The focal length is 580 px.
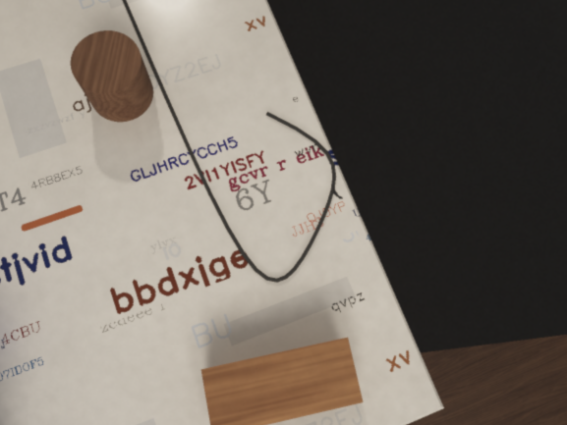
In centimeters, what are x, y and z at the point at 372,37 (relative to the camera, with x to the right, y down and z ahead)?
(12.4, -24.3, 80.4)

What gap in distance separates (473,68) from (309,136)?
0.235 meters

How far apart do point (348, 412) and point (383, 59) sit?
53.7cm

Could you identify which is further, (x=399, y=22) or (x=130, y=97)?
(x=399, y=22)

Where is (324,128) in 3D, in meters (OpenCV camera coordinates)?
(0.088, -0.180, 1.232)

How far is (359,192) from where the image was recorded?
3.772ft

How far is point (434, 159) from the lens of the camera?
2.449 feet

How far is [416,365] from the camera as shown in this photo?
0.405m

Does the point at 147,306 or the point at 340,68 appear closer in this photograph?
the point at 147,306

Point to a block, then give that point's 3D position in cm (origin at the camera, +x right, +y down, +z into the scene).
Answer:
[280,387], at (-0.2, 10.9, 36.3)

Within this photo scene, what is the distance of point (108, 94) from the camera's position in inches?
15.83

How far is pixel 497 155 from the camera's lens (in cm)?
59.3

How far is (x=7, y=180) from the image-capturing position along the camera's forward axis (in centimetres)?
43.0

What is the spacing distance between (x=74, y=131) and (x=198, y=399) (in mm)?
219

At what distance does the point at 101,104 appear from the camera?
1.372 ft

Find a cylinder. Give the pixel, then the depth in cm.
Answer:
(112,76), 40.2 cm

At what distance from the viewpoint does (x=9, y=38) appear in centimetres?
46.1

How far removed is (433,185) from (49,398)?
21.79 inches

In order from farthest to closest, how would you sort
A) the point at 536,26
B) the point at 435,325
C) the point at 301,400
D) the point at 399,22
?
the point at 435,325 → the point at 399,22 → the point at 536,26 → the point at 301,400
